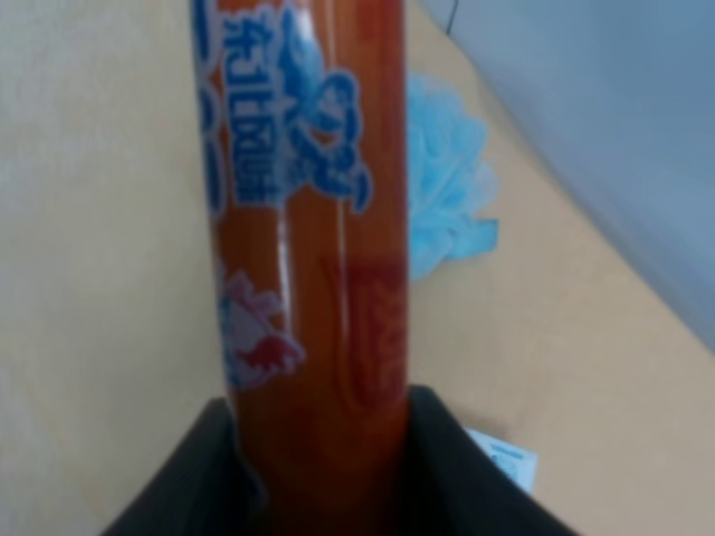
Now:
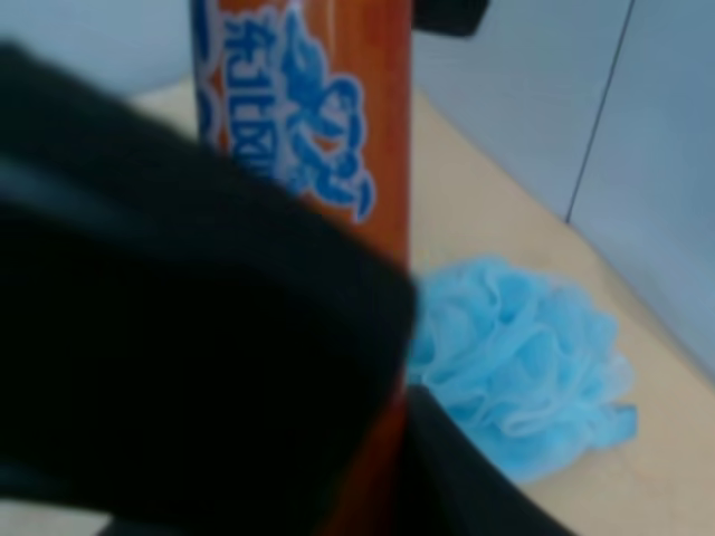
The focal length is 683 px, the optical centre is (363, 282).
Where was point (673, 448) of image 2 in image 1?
[528, 264]
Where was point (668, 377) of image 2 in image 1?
[531, 198]
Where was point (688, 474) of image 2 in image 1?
[539, 287]
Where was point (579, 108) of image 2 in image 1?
out of view
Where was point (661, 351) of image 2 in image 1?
[528, 172]
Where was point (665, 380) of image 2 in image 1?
[528, 200]
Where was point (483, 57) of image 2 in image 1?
out of view
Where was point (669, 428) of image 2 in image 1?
[527, 245]
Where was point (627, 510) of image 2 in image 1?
[480, 321]
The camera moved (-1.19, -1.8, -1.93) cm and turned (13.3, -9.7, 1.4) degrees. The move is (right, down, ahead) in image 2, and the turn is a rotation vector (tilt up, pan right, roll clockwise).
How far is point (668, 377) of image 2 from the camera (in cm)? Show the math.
In image 1: (531, 198)
Lens distortion: small
Corrected for the turn = (531, 198) rotated by (-13.3, 9.7, -1.4) degrees = (660, 352)
Parallax in y = 352 - 377 = -25 px
Pixels from centre = 352 - 282 = 70 px
Depth = (focal length * move down - pixels from centre * move ahead) / parallax = (683 * (-1.8) - 70 * (-1.93)) / (-25) = (-1229.4 - (-135.1)) / (-25) = -1094.3 / (-25) = 43.8 cm
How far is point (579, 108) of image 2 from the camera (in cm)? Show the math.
In image 1: out of view, so can't triangulate
Depth ≈ 50.8 cm
